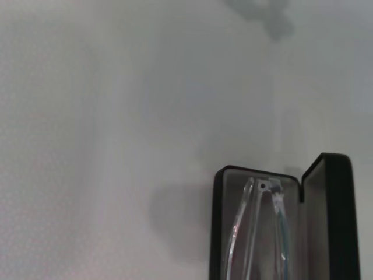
From this vantage point, how far off is the surface at (x=137, y=54) in cm? Digits only. Answer: 25.8
Depth to the surface at (x=141, y=84), please. (in cm) Digits only. Answer: 25.1
What's the z-distance of the surface at (x=359, y=129) from the camera in cm? Digits only. Answer: 31.1
If I drew a straight line from the surface at (x=137, y=54) to the surface at (x=84, y=229), how long would it be in cm? Digits only. Answer: 12.7
Quick one: depth of the surface at (x=322, y=68) in cm? Digits only. Answer: 31.8
How far off is the surface at (x=84, y=229) from whoever took this picture in cm? Digits only. Answer: 20.8
